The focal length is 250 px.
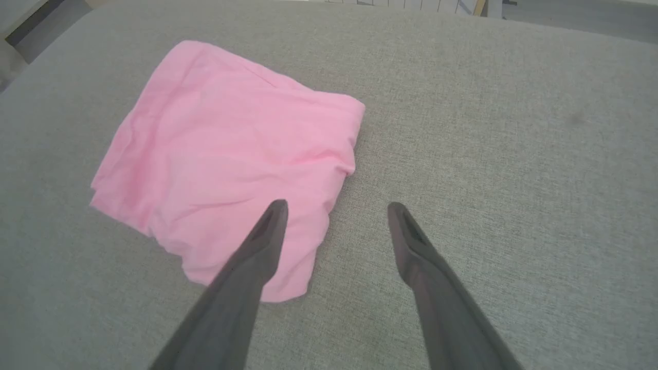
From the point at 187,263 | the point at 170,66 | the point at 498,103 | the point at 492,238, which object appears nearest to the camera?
the point at 187,263

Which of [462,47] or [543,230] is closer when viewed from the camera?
[543,230]

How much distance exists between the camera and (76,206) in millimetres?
241

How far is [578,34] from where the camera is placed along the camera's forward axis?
254mm

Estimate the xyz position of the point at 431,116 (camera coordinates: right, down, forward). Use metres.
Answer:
(0.089, -0.059, 0.222)

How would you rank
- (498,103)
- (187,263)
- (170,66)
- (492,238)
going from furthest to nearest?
(498,103) > (170,66) > (492,238) > (187,263)

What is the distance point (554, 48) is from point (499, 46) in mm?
53

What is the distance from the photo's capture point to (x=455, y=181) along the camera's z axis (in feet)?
0.639

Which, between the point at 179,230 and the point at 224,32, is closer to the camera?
the point at 179,230

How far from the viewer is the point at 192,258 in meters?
0.153

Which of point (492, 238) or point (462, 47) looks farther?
point (462, 47)

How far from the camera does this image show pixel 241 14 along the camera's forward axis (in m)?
0.334

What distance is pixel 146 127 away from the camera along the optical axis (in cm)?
19.3

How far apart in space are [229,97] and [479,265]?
0.214 m

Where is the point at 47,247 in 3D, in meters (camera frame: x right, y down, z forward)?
(-0.276, 0.062, 0.233)

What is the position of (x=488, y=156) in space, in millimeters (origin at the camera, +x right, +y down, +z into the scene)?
(126, -21, 200)

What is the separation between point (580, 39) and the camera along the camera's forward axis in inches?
9.92

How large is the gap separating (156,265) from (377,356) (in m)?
0.184

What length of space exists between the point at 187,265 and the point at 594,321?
9.94 inches

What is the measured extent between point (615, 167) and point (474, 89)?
0.401ft

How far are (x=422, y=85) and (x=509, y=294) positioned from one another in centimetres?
18.5

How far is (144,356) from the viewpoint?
187mm

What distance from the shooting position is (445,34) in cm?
27.3
